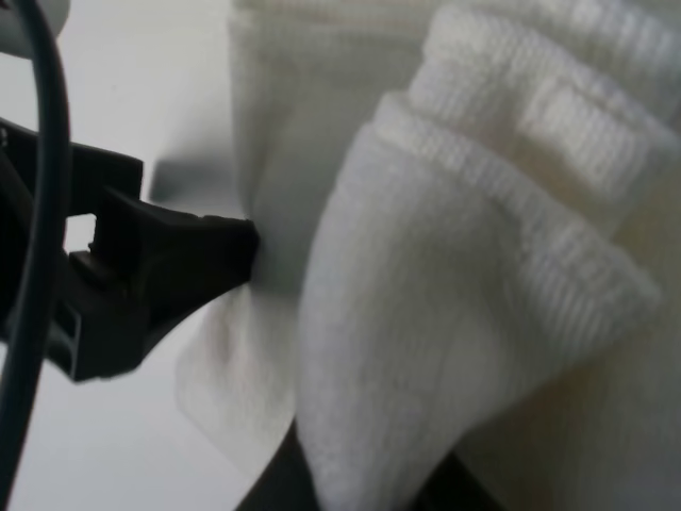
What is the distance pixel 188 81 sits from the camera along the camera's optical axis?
0.266 meters

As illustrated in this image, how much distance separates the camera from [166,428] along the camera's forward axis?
29.6 cm

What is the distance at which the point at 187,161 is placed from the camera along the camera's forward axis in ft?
0.886

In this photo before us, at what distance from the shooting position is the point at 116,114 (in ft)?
0.984

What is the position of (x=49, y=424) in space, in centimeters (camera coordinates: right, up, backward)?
(-16.4, -9.3, -36.5)

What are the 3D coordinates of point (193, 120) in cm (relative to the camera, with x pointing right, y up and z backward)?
(-6.1, 5.6, -26.6)

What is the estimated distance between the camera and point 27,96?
351 mm

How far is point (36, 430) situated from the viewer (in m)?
0.375

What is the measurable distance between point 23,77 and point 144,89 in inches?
4.29

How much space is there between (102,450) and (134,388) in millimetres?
50

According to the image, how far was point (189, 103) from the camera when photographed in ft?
0.874

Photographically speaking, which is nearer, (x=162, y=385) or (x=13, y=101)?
(x=162, y=385)

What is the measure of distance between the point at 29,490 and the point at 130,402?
0.130 metres

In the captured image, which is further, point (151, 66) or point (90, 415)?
point (90, 415)

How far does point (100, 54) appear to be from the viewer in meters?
0.303

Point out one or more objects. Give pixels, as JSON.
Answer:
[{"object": "terry cloth", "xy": [468, 319]}]

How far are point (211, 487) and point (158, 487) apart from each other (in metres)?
0.040
